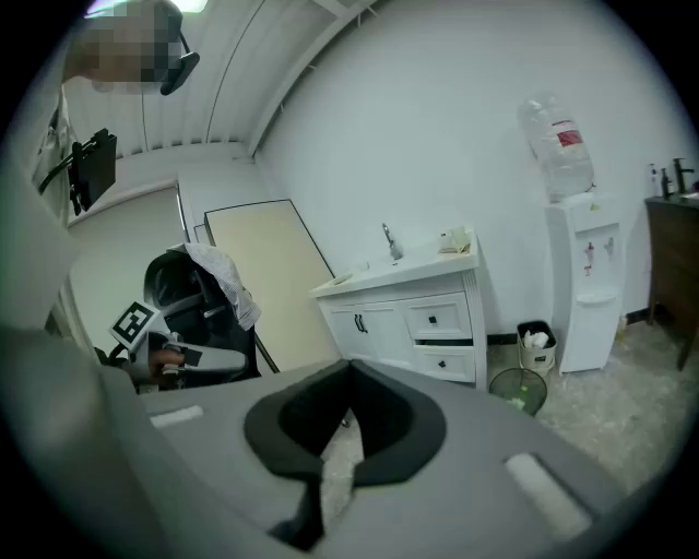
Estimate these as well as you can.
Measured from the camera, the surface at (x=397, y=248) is 1050 millimetres away.
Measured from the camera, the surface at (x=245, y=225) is 1320 millimetres away.
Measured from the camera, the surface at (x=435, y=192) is 846 millimetres away.
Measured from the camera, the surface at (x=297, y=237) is 1603 millimetres away.
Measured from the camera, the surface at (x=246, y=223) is 1329 millimetres away.
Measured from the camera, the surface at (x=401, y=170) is 912 millimetres away.
